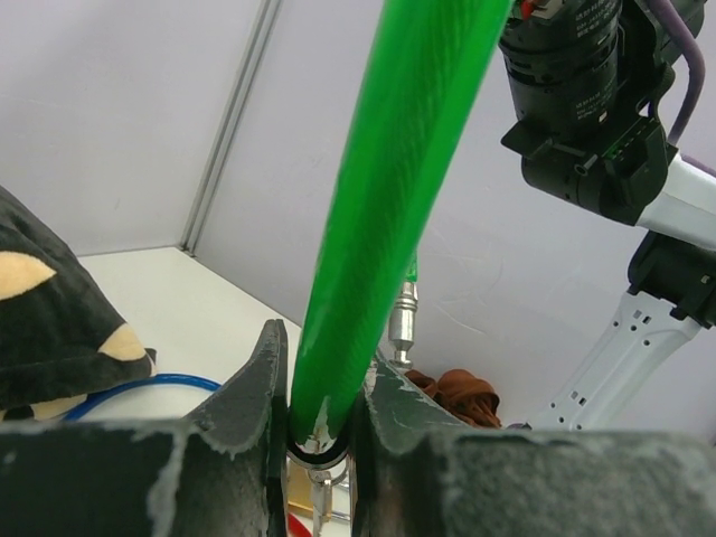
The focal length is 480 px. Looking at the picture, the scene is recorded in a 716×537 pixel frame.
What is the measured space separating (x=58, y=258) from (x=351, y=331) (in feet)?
1.590

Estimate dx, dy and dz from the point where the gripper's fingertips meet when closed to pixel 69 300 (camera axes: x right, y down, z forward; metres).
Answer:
(-0.268, 0.012, 0.301)

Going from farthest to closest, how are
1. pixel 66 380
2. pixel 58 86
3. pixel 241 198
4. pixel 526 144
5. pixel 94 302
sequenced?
pixel 241 198 > pixel 58 86 > pixel 94 302 > pixel 66 380 > pixel 526 144

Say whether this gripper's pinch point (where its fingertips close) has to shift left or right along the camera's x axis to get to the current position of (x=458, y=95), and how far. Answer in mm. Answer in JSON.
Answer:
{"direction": "right", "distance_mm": 23}

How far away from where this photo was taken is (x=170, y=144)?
0.889m

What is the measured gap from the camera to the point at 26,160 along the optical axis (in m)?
0.663

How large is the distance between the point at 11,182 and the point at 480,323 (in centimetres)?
77.3

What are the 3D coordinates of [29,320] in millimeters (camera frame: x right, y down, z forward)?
(-295, 47, 414)

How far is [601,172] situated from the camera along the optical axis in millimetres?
305

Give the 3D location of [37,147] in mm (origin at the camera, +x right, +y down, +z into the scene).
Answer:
(-464, -176, 669)

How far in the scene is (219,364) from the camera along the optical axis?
678 mm

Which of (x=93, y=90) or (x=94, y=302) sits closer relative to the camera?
(x=94, y=302)

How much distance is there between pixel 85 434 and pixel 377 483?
0.042m

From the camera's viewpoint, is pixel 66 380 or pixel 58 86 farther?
pixel 58 86

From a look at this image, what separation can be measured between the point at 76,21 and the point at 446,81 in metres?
0.771

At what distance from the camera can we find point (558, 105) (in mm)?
280

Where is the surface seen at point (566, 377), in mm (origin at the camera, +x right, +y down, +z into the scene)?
(349, 183, 829)

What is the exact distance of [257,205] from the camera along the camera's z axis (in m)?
1.003

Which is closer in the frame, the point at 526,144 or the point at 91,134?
the point at 526,144

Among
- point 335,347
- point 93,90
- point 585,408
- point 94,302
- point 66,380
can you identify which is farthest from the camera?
point 93,90

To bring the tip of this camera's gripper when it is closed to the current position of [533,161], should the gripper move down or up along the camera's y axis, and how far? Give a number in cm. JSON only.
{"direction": "up", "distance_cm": 9.1}

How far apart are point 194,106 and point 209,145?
10.3cm

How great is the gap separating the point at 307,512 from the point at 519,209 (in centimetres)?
58.6

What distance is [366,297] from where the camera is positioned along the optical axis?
73 mm

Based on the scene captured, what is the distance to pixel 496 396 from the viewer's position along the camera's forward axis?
2.744 ft

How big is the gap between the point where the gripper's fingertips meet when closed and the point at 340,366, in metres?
0.068

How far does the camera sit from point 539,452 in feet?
0.113
